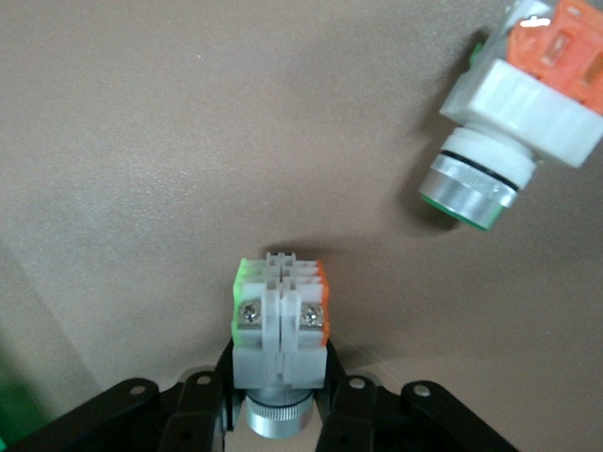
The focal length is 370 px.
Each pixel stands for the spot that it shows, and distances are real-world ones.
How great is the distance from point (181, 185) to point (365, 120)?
0.073 metres

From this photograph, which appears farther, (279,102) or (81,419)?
(279,102)

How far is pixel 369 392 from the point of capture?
0.372ft

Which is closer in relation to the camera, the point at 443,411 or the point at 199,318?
the point at 443,411

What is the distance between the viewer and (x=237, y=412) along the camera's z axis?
132 mm

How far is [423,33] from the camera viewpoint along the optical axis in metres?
0.120

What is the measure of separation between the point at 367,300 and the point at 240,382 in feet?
0.191

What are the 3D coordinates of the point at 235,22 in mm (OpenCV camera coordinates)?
(-24, -71, 124)

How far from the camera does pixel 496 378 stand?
151 millimetres

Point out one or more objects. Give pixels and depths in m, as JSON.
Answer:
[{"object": "white button", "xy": [279, 330], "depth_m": 0.119}]

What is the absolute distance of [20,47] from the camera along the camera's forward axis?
13.3 centimetres

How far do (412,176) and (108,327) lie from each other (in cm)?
14.3

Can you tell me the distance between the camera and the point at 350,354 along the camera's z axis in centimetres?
15.4

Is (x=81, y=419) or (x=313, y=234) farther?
(x=313, y=234)

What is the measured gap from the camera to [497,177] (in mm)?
105

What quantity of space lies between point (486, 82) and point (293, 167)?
0.221 ft

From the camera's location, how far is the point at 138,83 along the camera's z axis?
0.434 feet

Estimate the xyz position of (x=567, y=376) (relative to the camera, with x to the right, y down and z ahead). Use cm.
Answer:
(10.8, 6.0, 14.8)
